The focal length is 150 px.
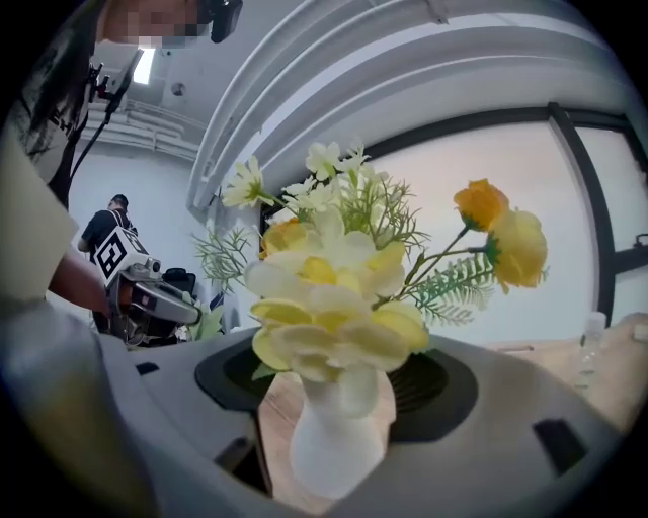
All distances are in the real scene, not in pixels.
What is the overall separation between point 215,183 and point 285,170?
0.951 meters

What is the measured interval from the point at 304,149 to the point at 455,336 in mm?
1405

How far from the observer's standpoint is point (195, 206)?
1828 mm

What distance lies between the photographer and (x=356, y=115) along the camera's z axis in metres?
0.628

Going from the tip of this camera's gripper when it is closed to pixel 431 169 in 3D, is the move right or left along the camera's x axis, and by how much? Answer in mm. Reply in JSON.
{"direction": "right", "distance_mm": 597}

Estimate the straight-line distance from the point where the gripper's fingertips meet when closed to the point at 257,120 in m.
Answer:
1.272

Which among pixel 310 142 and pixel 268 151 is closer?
pixel 310 142

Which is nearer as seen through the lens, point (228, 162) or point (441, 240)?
point (441, 240)

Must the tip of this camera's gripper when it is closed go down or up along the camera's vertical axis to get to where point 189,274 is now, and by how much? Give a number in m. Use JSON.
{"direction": "down", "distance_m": 0.210}

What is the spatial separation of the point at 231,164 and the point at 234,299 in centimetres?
144.4

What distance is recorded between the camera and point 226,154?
1.026 m

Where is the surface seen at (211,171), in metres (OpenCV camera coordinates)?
(-1.314, -0.963, 1.363)

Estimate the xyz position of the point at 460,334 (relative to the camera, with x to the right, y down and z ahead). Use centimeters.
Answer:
(67.2, 39.5, 57.1)

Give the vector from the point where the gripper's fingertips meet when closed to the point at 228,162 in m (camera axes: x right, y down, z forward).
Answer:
(-0.888, -0.908, 1.017)

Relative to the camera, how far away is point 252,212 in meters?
1.647

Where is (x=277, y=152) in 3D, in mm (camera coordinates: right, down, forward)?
(-395, -845, 1074)

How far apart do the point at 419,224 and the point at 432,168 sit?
1.105 feet

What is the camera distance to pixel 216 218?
5.821 feet

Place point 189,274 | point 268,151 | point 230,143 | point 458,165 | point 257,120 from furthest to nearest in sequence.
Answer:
point 189,274, point 268,151, point 230,143, point 257,120, point 458,165

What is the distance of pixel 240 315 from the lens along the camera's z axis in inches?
59.26

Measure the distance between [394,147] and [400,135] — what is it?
3.38 inches

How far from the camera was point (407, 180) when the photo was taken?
2.570 ft

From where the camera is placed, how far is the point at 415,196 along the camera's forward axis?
753mm

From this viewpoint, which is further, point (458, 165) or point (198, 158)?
point (198, 158)

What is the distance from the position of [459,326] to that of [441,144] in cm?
99.7

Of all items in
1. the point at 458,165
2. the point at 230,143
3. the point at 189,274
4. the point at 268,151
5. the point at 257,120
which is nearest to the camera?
the point at 458,165

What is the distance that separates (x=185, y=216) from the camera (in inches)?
68.63
